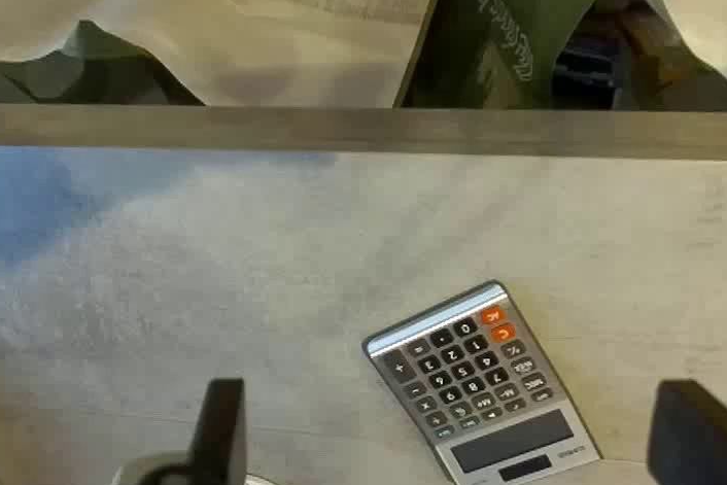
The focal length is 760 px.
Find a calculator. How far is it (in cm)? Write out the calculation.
Location: (459, 360)
Opposite edges: (423, 435), (547, 359)
Size in pixels = √((547 - 423)² + (435 - 359)²) = 145 px
Real size ≈ 10.1 cm
Distance from the camera = focal length · real size / size in pixels = 760 · 10.1 / 145 = 52.9 cm
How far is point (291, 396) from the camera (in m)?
0.554
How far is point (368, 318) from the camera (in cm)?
50.3
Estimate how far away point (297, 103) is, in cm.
50.0
